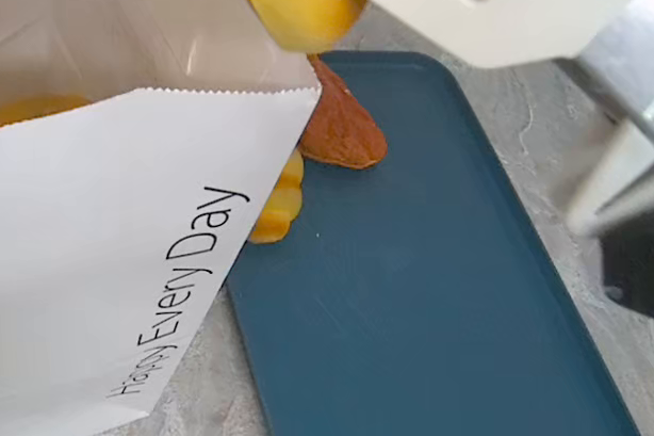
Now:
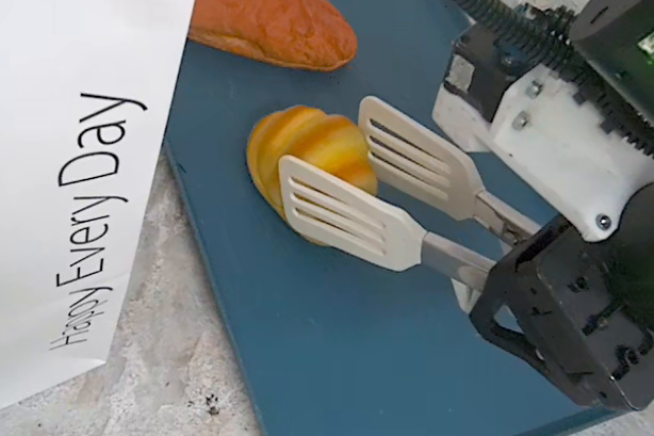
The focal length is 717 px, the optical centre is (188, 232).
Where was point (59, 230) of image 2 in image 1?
[153, 295]
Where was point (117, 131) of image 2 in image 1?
[222, 217]
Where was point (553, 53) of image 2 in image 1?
moved
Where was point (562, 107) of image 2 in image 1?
moved
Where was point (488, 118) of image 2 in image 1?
moved
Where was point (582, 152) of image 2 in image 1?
moved
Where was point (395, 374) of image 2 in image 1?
out of view
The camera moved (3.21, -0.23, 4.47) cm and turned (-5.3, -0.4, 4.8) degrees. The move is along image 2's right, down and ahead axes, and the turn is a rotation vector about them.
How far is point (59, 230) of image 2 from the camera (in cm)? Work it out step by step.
Same point in image 1: (153, 295)
Lens distortion: small
With the camera's turn undone = (153, 295) rotated by (5.3, 0.4, -4.8) degrees = (161, 231)
Disparity in x = 161 - 59 = 102 px
Pixels from centre = 161 - 188 = -27 px
Depth = (focal length * move right - pixels from centre * move ahead) / disparity = (717 * 3.21 - (-27) * 4.47) / 102 = (2301.57 - (-120.69)) / 102 = 2422.26 / 102 = 23.7 cm
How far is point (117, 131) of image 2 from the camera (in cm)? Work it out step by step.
Same point in image 1: (222, 217)
Lens distortion: small, but non-square pixels can throw off triangulation
Depth by eye: about 21.1 cm
